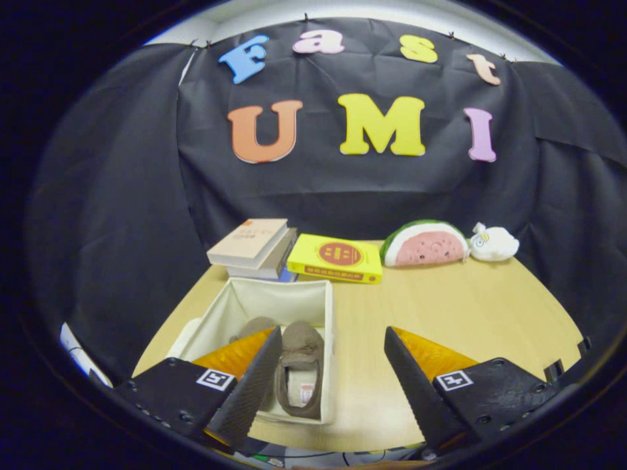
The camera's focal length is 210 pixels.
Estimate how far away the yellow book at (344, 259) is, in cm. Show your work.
Real size ≈ 26.4 cm
Edges: (291, 251), (381, 265)
Size in pixels = √((381 - 291)² + (265 - 251)²) = 91 px
Depth = focal length · real size / size in pixels = 210 · 26.4 / 91 = 60.9 cm
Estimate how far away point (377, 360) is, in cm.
32.8
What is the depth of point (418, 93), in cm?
65.9
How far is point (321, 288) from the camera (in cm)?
33.1
